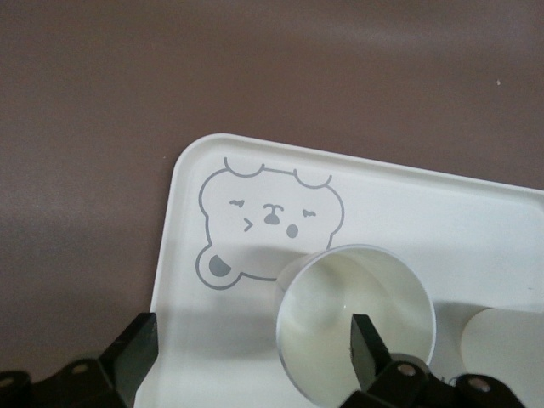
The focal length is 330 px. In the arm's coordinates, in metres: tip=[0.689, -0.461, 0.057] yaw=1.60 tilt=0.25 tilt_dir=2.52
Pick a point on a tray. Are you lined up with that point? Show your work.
Tray: pixel (256, 170)
Where the gripper would land: (246, 309)
Offset right in the picture ~ 0.007 m
Offset up in the picture ~ 0.096 m
Picture right, in the arm's axes = (cos(yaw), sin(yaw)) = (cos(1.60), sin(1.60)) = (-0.029, 1.000)
Picture up, in the arm's axes = (-sin(yaw), cos(yaw)) = (-1.000, -0.029)
Move = offset right * picture right + offset up * picture up = 0.007 * (-0.029, 1.000) + 0.096 * (-1.000, -0.029) = (-0.096, 0.004) m
New position = tip + move = (0.689, -0.461) + (-0.096, 0.004) = (0.593, -0.457) m
Length of the move = sqrt((-0.096)**2 + 0.004**2) = 0.096 m
Lined up (within 0.02 m)? 0.096 >= 0.02, so no
